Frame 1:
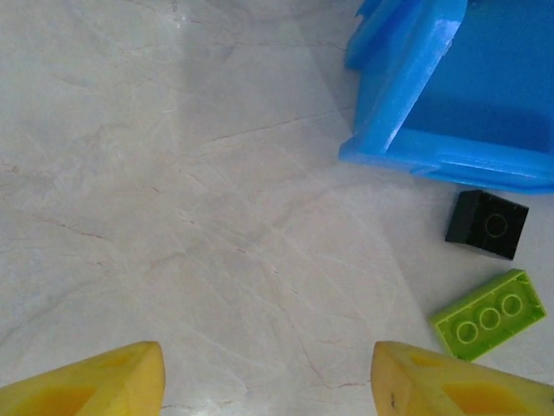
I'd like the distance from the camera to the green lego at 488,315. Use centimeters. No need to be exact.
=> 24
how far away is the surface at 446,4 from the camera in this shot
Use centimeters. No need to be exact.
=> 13
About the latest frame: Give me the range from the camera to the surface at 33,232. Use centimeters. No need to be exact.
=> 21
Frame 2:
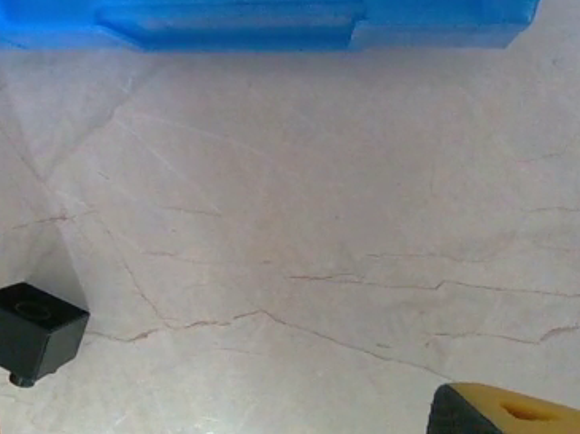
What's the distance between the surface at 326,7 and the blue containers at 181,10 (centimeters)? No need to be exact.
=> 4
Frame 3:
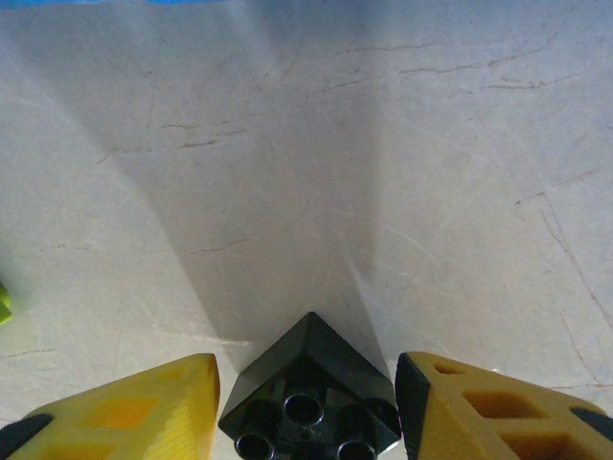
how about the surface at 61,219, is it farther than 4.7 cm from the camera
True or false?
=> true
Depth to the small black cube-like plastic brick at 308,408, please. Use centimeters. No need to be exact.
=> 8
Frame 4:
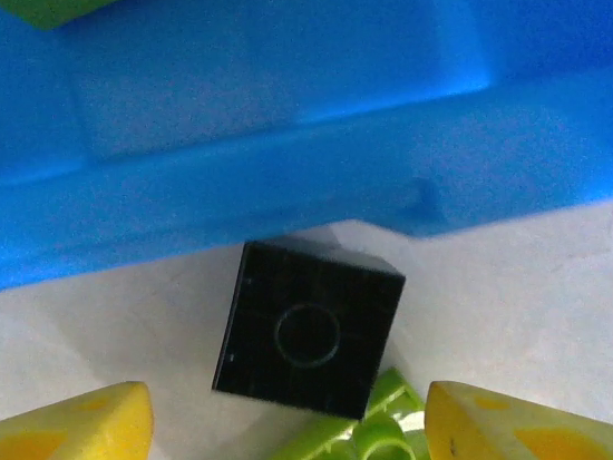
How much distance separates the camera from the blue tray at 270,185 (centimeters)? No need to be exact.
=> 5
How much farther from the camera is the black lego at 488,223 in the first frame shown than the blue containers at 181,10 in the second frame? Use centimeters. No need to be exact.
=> 5
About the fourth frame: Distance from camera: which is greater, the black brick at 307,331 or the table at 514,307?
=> table
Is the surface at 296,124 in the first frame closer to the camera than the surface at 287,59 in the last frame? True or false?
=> false
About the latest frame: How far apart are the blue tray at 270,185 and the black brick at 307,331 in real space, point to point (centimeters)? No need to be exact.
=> 4
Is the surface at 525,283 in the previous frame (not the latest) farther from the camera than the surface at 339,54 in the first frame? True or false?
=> false
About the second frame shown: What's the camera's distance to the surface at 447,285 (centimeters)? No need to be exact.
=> 21
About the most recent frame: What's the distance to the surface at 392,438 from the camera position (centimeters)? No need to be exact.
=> 10
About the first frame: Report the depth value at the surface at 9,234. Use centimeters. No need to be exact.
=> 21
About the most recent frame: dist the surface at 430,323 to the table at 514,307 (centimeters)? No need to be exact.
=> 2
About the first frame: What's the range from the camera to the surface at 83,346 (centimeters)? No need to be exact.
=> 21
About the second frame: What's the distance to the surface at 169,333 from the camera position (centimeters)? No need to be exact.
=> 23
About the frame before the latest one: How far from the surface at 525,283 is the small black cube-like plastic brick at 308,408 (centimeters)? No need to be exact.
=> 6
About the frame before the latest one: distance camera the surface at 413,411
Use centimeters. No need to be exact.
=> 8
